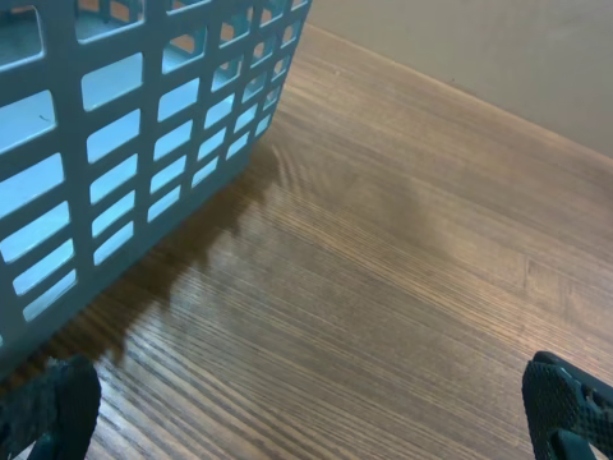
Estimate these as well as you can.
point (273, 335) distance from lens ... 249 millimetres.
range to point (359, 271) ... 300 millimetres.
point (19, 311) distance from viewpoint ... 165 millimetres.
point (370, 61) rearward offset from point (37, 203) ... 419 millimetres.
Euclidean point (19, 311)–point (273, 335) ... 130 millimetres.
real distance point (359, 271) to point (568, 404) ... 224 millimetres.
